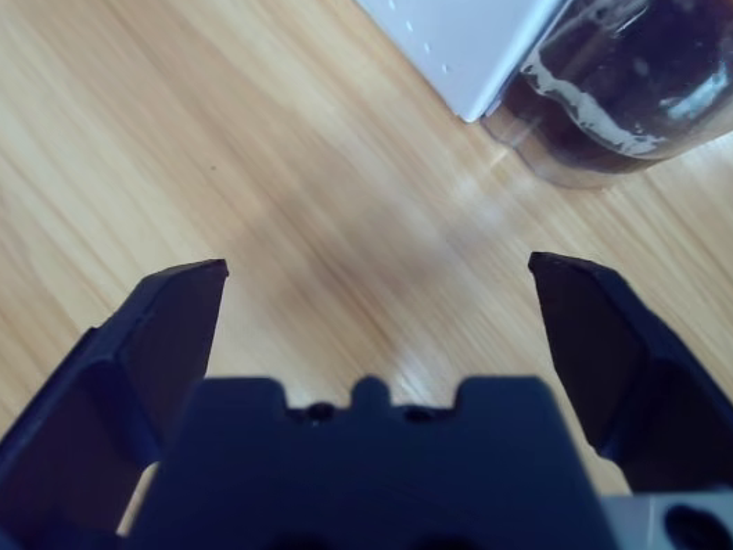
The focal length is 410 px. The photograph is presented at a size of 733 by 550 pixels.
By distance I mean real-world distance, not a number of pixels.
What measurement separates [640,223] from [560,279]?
124mm

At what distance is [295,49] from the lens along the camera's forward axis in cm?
19.6

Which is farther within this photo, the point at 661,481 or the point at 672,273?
the point at 672,273

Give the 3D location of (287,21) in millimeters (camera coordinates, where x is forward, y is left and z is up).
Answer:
(197, 37, 120)

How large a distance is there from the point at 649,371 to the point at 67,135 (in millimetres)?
236

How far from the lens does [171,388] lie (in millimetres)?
88

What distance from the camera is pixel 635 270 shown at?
195 millimetres

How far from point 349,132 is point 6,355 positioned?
18.6 centimetres

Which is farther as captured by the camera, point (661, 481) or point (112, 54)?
point (112, 54)

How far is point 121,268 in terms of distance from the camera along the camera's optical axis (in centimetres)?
18.7

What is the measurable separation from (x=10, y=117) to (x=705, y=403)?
0.270 meters

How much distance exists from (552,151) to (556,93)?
0.106ft

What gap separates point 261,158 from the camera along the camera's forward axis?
7.58 inches

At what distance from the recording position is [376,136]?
19.5 cm

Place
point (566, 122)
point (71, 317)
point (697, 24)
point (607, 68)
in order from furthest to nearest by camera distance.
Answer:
point (71, 317) → point (566, 122) → point (607, 68) → point (697, 24)

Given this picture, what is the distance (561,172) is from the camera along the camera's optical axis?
0.185 metres

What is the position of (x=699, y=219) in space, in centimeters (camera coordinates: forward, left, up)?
(19.7, -16.1, 2.7)

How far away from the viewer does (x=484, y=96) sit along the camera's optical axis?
0.168 m

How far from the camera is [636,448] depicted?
0.081 meters

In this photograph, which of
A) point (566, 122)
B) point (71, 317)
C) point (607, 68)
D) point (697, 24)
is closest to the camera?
point (697, 24)

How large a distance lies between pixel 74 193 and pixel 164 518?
194 mm

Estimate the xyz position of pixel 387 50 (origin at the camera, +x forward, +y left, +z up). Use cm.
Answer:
(19.8, -1.0, 10.7)

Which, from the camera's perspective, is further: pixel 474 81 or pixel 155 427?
pixel 474 81
